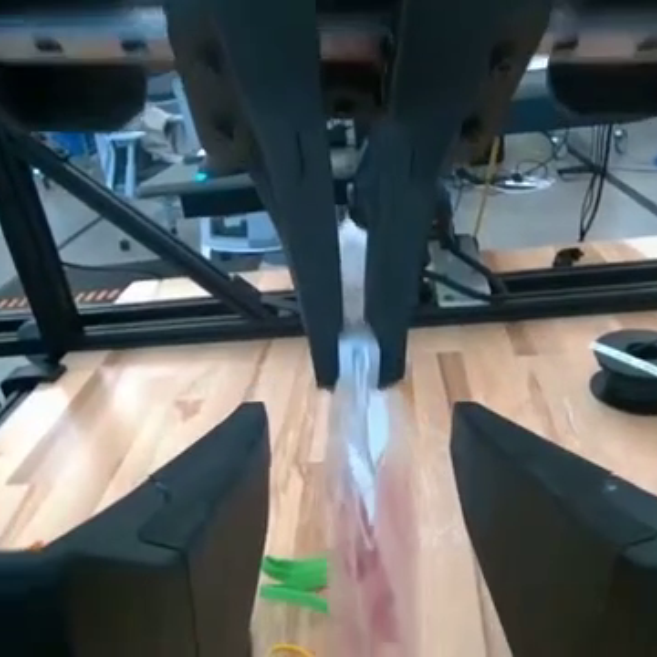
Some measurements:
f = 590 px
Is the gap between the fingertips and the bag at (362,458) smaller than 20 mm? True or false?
True.
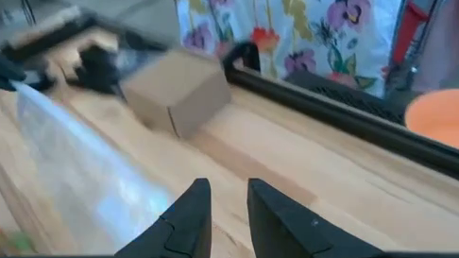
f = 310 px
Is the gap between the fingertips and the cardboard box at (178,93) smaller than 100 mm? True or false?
False.
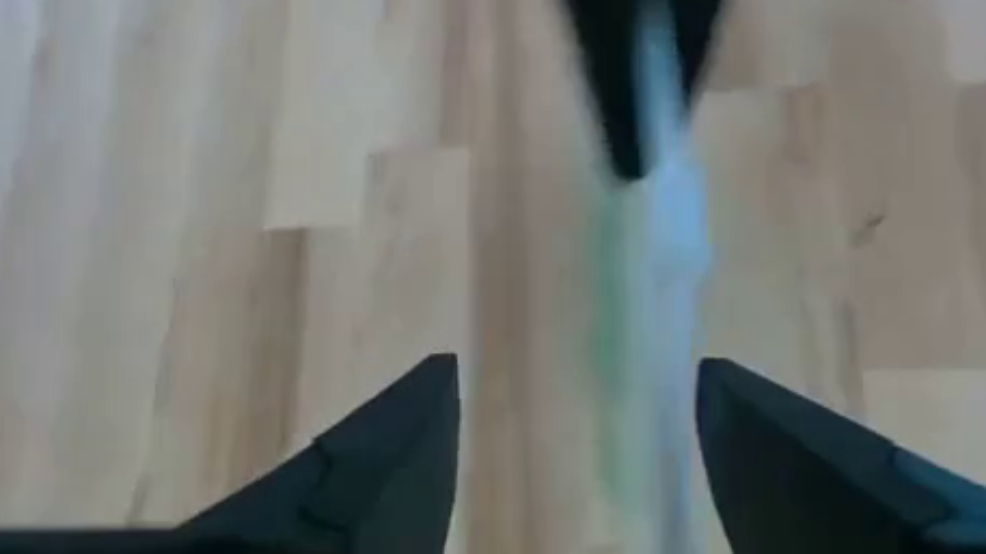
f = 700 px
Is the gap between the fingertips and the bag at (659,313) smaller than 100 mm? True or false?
False.
